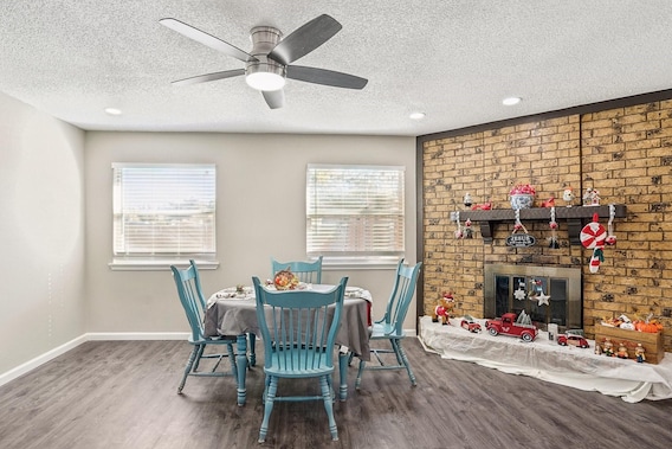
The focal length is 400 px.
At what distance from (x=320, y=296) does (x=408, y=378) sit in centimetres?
165

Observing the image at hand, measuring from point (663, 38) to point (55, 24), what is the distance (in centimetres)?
374

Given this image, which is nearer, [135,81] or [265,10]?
[265,10]

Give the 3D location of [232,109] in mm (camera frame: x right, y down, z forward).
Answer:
(-1029, -1134, 3916)

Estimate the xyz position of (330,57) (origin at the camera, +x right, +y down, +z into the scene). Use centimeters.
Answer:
(-4, -117, 280)

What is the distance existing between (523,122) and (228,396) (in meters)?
3.91

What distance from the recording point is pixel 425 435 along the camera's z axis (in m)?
2.53

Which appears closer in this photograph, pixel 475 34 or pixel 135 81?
pixel 475 34

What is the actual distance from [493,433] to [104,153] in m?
4.86

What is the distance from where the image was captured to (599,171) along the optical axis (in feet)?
12.7

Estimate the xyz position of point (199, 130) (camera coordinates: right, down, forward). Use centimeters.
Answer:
(-163, -111, 469)

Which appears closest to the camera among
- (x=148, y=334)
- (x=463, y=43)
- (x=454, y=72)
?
(x=463, y=43)

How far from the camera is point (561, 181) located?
4.06 m

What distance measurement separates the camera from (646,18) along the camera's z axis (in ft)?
7.80

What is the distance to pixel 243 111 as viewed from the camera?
399 cm

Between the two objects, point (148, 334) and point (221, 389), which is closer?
point (221, 389)

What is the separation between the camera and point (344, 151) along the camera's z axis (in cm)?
497

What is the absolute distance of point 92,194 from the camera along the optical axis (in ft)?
15.2

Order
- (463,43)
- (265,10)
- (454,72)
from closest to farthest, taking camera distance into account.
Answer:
(265,10) → (463,43) → (454,72)

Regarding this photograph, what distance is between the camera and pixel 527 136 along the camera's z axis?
4.28 metres

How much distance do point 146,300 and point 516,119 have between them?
467 centimetres

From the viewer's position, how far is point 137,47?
8.56 feet

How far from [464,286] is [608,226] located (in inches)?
60.4
